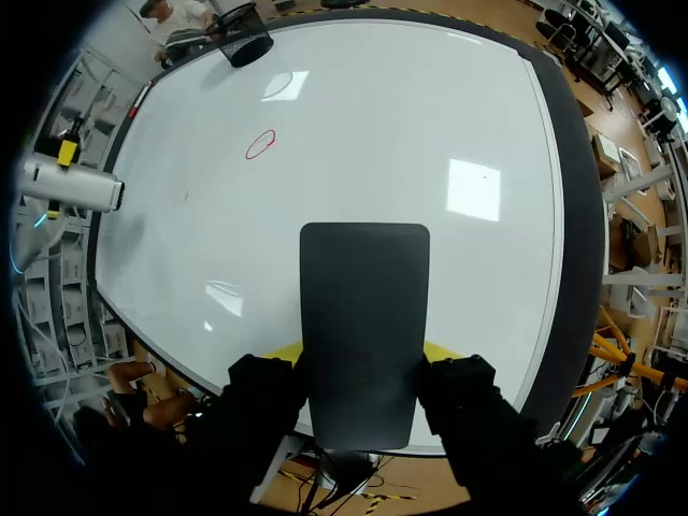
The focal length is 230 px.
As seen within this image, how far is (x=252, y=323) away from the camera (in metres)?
0.207

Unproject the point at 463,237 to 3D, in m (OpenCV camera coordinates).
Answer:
(0.094, -0.019, 0.185)

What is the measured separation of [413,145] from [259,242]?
17.7cm

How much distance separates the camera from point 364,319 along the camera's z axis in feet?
0.273

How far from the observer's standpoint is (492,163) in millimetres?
183

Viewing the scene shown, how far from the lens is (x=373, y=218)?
0.196 m

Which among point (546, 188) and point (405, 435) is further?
point (546, 188)

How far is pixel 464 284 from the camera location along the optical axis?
183mm

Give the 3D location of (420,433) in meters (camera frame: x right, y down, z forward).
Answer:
(0.068, 0.186, 0.180)

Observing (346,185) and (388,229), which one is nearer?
(388,229)

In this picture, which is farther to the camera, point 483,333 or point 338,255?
point 483,333

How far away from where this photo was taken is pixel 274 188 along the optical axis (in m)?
0.209

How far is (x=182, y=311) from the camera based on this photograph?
0.728 feet

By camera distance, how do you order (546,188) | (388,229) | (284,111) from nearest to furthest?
(388,229) → (546,188) → (284,111)

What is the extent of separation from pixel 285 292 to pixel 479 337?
18.7 centimetres

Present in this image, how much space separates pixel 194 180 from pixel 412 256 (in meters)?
0.293

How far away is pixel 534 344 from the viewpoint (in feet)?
0.558

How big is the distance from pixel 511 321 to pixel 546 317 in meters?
0.050

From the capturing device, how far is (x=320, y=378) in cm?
8.4

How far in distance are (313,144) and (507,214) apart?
0.204m

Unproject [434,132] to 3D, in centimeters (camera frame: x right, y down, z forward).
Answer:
(7.7, -12.5, 19.1)

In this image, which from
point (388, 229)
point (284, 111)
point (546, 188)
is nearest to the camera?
point (388, 229)

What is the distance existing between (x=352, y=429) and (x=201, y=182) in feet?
0.973
